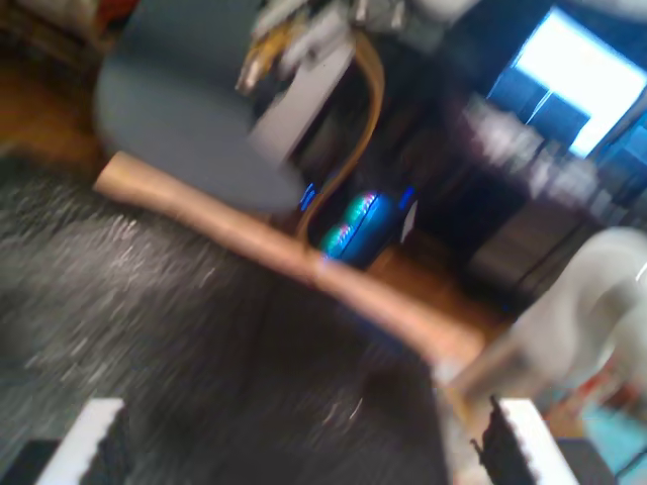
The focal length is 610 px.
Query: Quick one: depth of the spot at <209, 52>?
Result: ~1547 mm
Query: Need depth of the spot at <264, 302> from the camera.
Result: ~618 mm
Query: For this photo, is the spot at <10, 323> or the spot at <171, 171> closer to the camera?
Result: the spot at <10, 323>
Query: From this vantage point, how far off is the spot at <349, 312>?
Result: ~686 mm
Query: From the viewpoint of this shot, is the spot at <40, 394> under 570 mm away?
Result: yes
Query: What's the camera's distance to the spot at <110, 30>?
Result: ~1659 mm
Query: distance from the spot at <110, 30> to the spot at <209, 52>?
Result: ~318 mm
